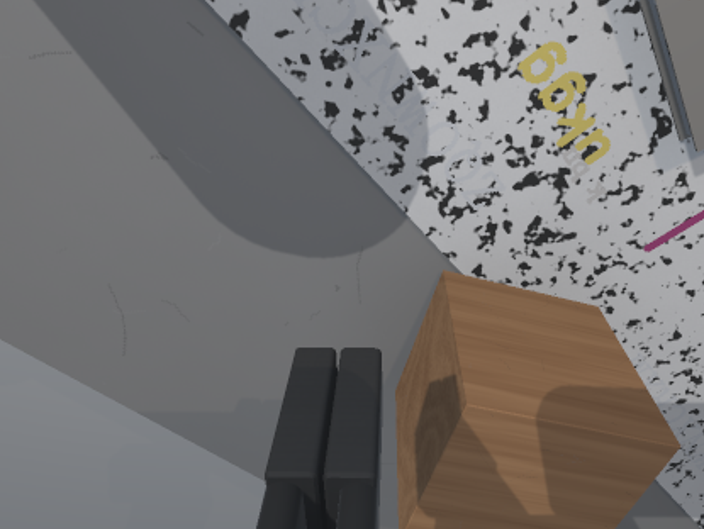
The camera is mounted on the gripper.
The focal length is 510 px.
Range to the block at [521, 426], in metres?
0.121 m
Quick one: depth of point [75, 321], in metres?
0.186 m
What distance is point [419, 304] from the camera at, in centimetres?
17.4 cm
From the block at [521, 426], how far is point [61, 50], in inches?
5.9 in
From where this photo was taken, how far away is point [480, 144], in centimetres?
14.0 cm
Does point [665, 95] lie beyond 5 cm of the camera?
Yes
